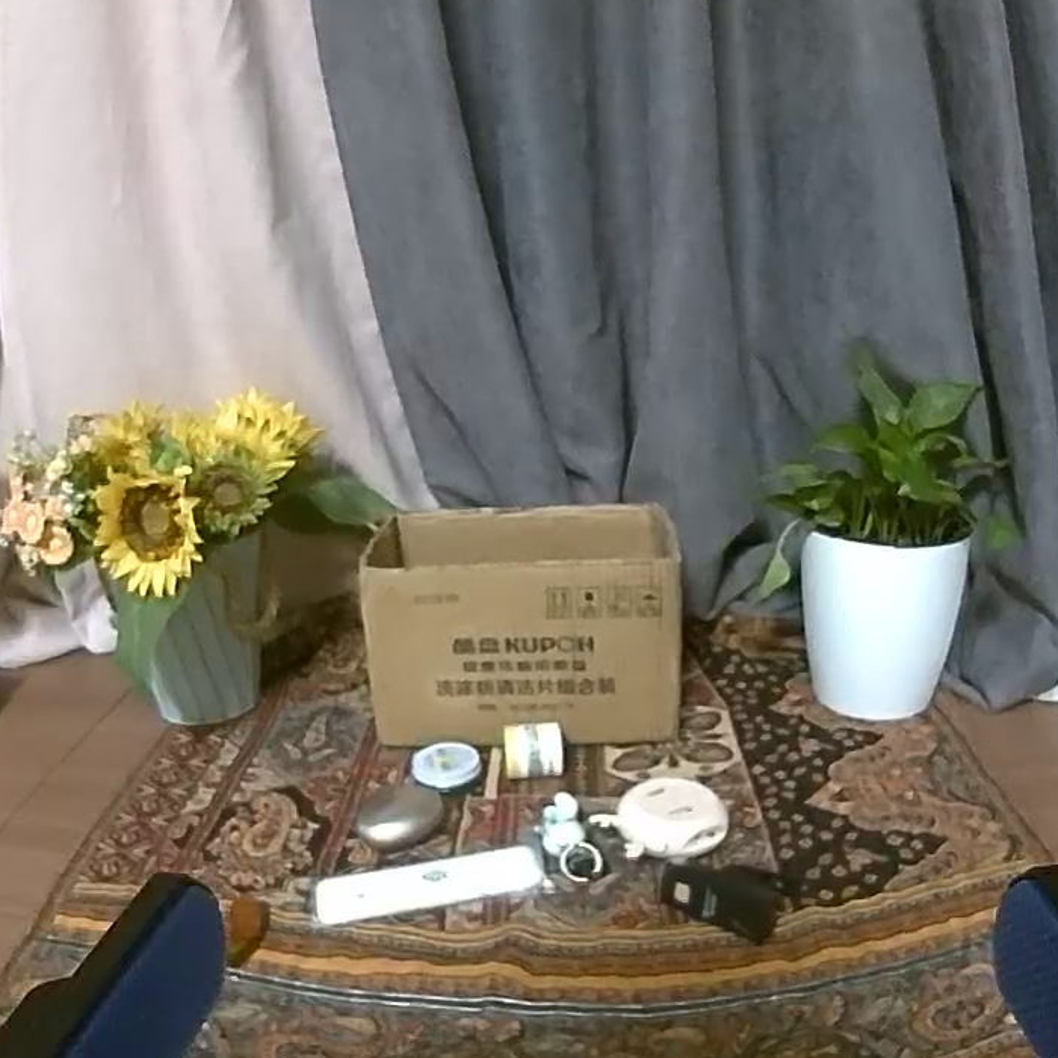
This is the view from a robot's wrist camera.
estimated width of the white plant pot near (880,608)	5 inches.
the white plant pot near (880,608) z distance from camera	27 inches.
